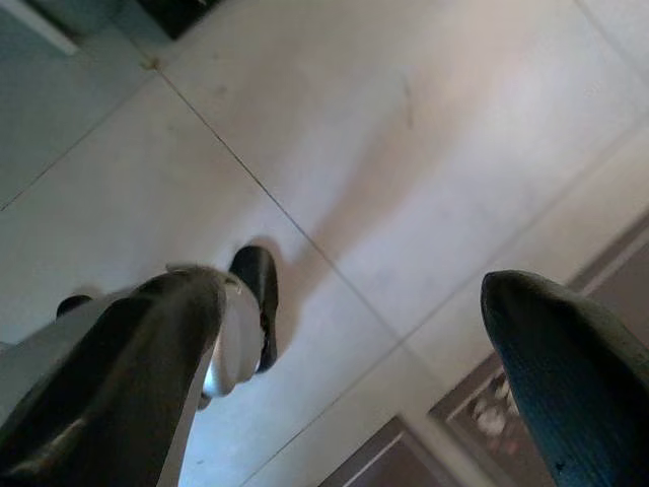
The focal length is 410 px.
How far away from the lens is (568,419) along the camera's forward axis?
0.231 feet

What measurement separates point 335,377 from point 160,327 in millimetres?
595

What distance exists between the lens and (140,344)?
0.217 feet

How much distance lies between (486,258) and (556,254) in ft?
0.343

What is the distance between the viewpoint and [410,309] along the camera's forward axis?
0.623 metres

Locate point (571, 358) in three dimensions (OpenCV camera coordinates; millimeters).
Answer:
(42, 20, 69)

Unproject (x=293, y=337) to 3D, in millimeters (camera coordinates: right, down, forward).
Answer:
(-46, 149, 632)

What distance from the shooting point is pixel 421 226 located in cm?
61.4

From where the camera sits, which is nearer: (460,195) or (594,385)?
(594,385)

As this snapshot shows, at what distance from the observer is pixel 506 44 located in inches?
23.54

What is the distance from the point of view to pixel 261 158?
607mm

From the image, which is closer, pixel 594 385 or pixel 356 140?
pixel 594 385

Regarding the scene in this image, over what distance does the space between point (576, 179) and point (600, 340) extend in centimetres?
64.7

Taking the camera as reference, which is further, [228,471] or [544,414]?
[228,471]

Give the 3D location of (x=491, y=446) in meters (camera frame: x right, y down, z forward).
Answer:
(0.251, 0.309, 0.611)

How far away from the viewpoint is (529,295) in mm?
82

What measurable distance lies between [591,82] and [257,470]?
0.780 meters

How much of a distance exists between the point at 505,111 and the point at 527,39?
0.361 ft

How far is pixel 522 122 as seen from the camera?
23.82 inches

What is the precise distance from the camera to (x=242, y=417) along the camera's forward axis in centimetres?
63.9

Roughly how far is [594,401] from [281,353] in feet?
1.967
